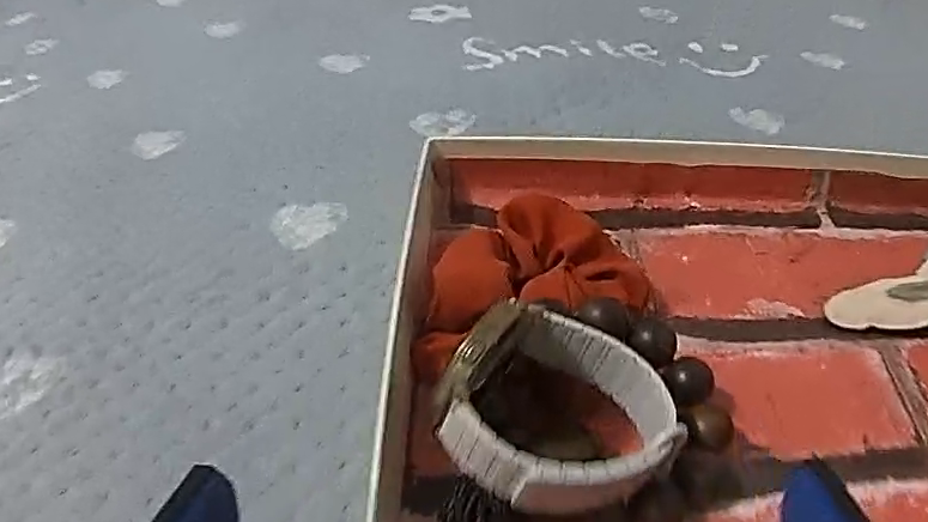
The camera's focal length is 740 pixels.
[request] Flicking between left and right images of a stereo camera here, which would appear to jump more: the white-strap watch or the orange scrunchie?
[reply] the white-strap watch
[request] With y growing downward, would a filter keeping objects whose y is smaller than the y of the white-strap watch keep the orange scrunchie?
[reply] yes
